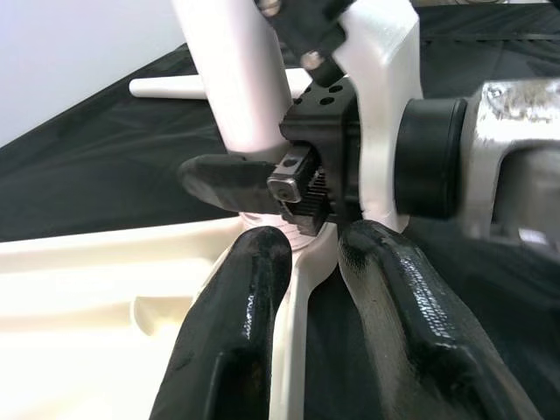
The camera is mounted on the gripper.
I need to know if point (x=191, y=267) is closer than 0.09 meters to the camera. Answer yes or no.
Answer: No
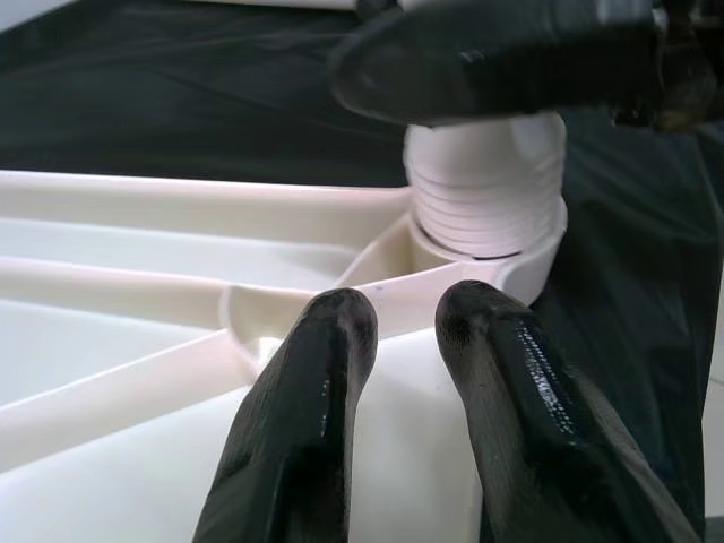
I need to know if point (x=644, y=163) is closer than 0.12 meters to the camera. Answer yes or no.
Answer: No
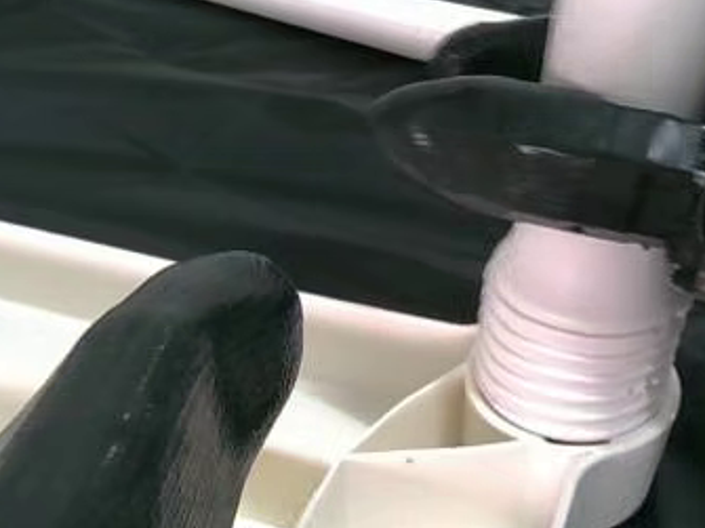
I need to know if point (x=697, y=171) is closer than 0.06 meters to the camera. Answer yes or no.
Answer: No
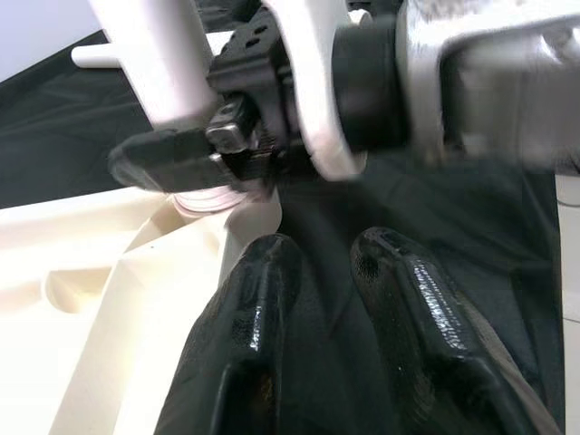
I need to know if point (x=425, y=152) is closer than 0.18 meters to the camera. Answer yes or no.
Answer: Yes
